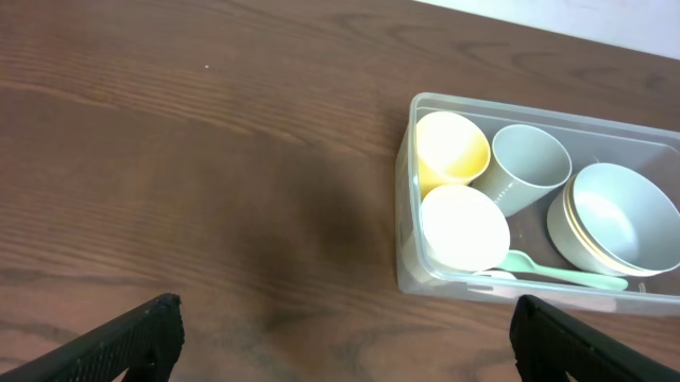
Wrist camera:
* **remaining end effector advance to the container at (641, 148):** 0.286 metres
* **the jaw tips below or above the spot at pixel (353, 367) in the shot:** Above
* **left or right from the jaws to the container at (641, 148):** Right
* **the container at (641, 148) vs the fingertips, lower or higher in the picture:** Higher
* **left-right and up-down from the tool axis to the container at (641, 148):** Right by 0.325 metres, down by 0.049 metres
